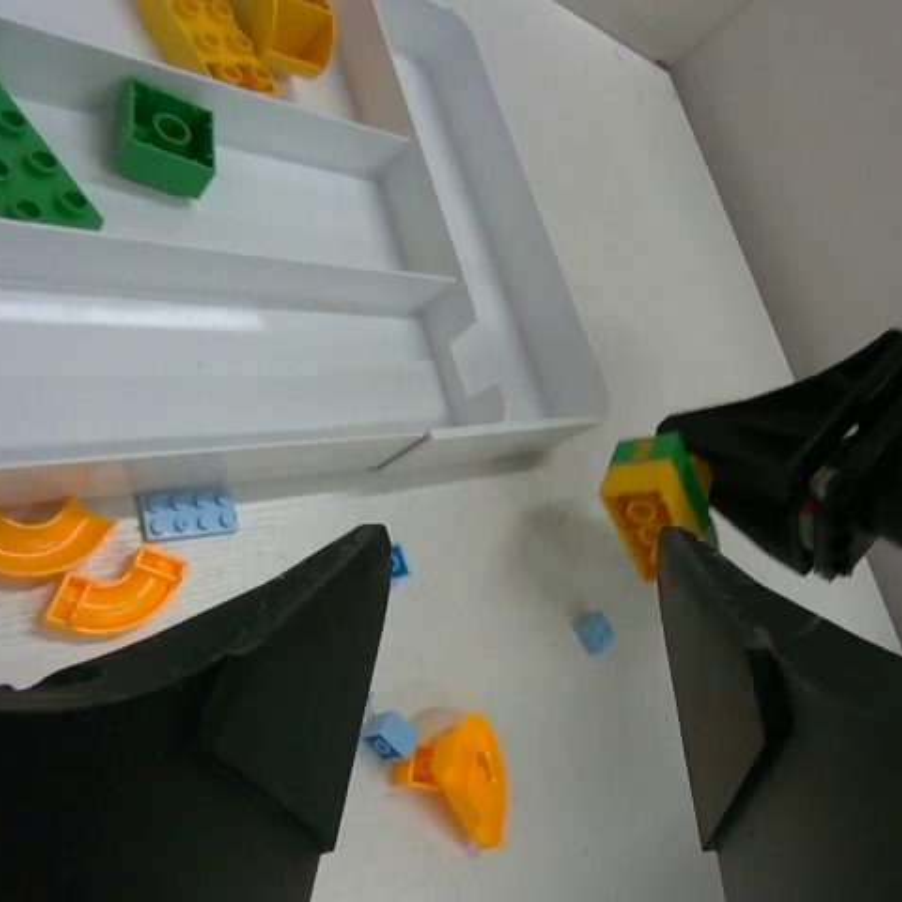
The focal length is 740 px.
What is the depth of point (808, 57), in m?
0.736
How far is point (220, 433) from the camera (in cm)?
27.6
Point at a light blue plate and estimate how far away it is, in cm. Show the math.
Location: (188, 510)
Opposite edges: (184, 490), (190, 538)
Span in pixels = sqrt((190 - 184)**2 + (538 - 490)**2) = 48 px
Real span ~ 1.7 cm
Distance from the camera = focal length * real span / span in pixels = 740 * 1.7 / 48 = 26.2 cm
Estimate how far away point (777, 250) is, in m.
0.775
